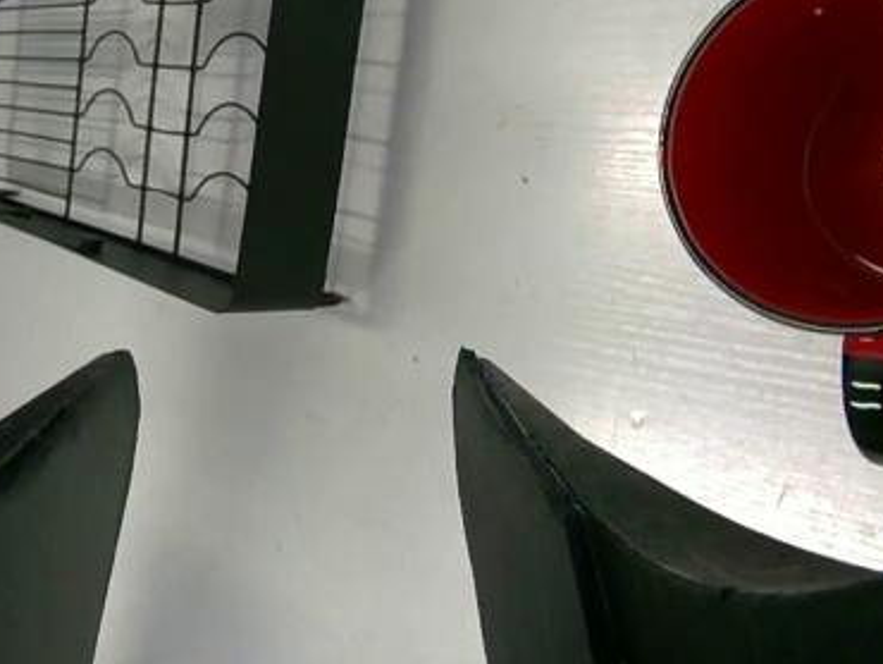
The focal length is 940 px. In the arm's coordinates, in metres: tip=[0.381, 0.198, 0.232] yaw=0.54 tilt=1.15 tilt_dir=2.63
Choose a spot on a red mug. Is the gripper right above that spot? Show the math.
Red mug: pixel (865, 127)
Spot straight below the gripper: (824, 339)
Offset right in the picture ≈ 0.017 m
Offset up in the picture ≈ 0.063 m
Picture right, in the arm's axes = (cos(yaw), sin(yaw)) = (cos(0.54), sin(0.54)) = (0.858, 0.514)
Picture up, in the arm's axes = (-sin(yaw), cos(yaw)) = (-0.514, 0.858)
Move = offset right × picture right + offset up × picture up = 0.017 × (0.858, 0.514) + 0.063 × (-0.514, 0.858) = (-0.018, 0.063) m
Target = tip + move = (0.381, 0.198) + (-0.018, 0.063) = (0.363, 0.261) m
Distance to move = √((-0.018)² + 0.063²) = 0.066 m
Lined up (within 0.02 m)? 0.066 ≥ 0.02, so no
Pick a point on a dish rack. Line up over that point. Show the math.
Dish rack: pixel (144, 111)
Spot straight below the gripper: (824, 339)
Offset right in the picture ≈ -0.361 m
Offset up in the picture ≈ 0.122 m
Picture right, in the arm's axes = (cos(yaw), sin(yaw)) = (cos(0.54), sin(0.54)) = (0.858, 0.514)
Picture up, in the arm's axes = (-sin(yaw), cos(yaw)) = (-0.514, 0.858)
Move = offset right × picture right + offset up × picture up = -0.361 × (0.858, 0.514) + 0.122 × (-0.514, 0.858) = (-0.372, -0.081) m
Target = tip + move = (0.381, 0.198) + (-0.372, -0.081) = (0.009, 0.117) m
Distance to move = √((-0.372)² + (-0.081)²) = 0.381 m
Lined up before the move (within 0.02 m)? 0.381 ≥ 0.02, so no
